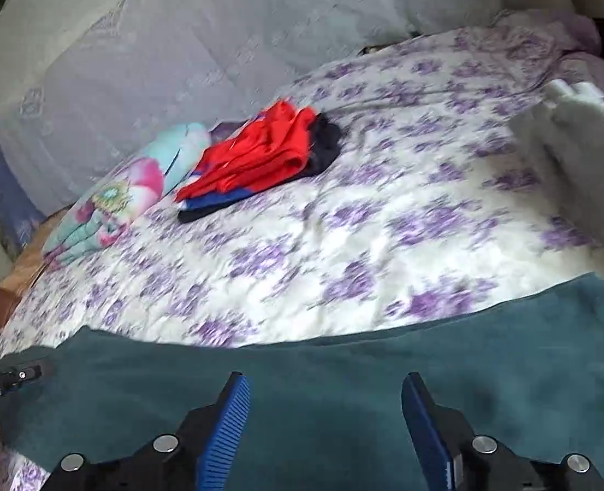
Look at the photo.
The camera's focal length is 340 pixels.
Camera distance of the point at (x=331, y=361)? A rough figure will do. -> 0.17 m
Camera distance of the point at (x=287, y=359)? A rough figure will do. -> 0.18 m
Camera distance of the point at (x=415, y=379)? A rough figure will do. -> 0.10 m
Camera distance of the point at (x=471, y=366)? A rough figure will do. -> 0.13 m
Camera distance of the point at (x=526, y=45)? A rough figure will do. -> 0.46 m
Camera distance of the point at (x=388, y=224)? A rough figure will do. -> 0.28 m
